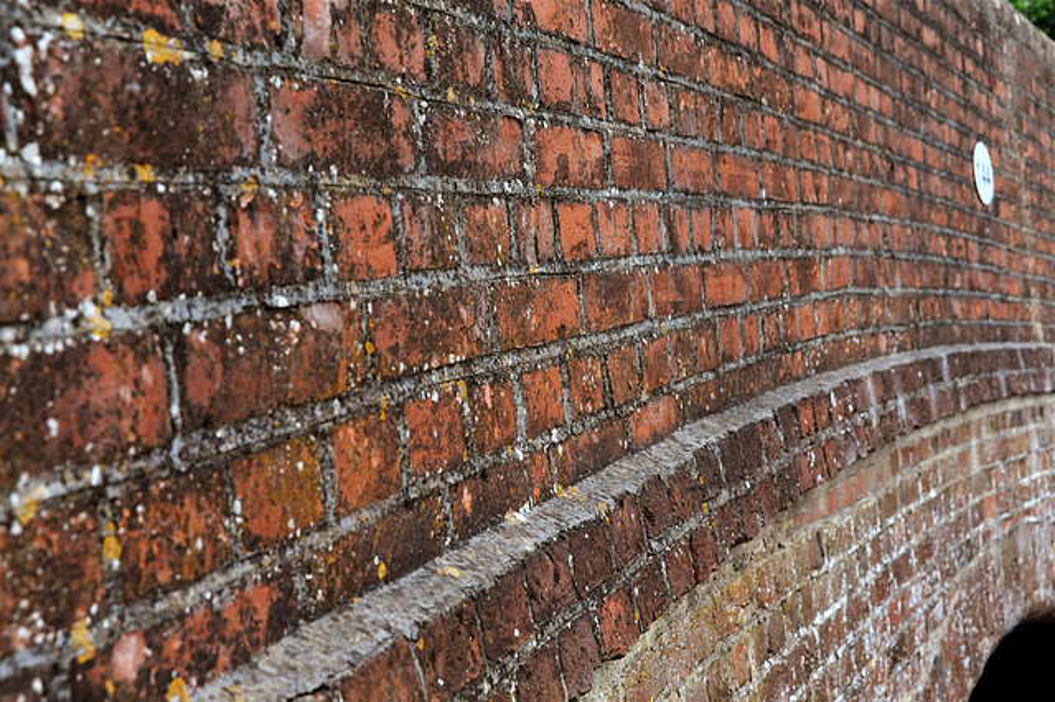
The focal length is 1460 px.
> Estimate the camera's range to the white oval plaque. [m] Reply in plain English.
Seen from the camera, the white oval plaque lies at a depth of 4.77 m.
